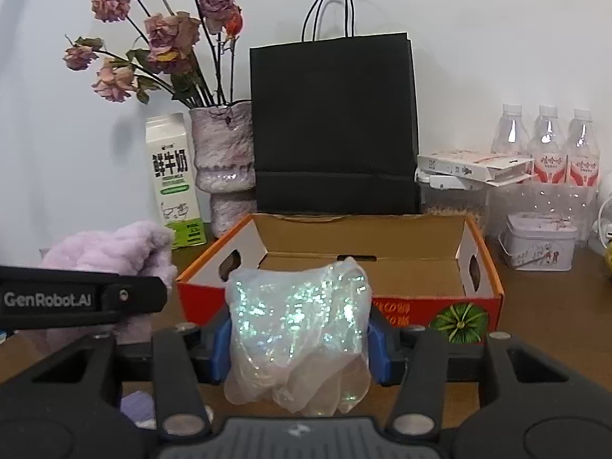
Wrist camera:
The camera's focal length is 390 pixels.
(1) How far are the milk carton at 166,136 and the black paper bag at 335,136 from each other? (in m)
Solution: About 0.283 meters.
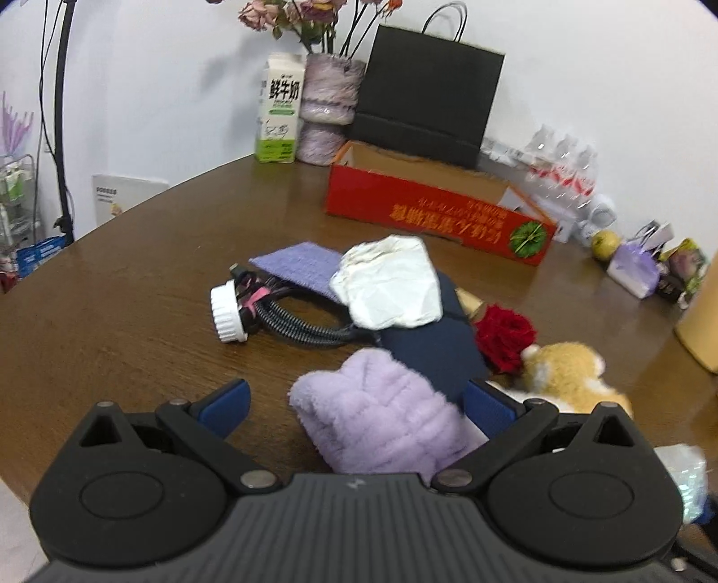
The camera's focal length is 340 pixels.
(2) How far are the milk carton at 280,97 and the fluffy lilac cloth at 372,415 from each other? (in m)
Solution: About 0.622 meters.
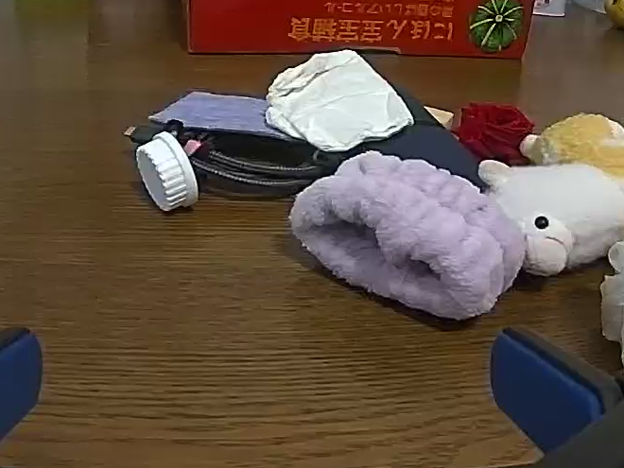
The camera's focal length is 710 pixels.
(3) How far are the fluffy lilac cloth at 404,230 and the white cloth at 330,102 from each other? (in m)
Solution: About 0.148 meters.
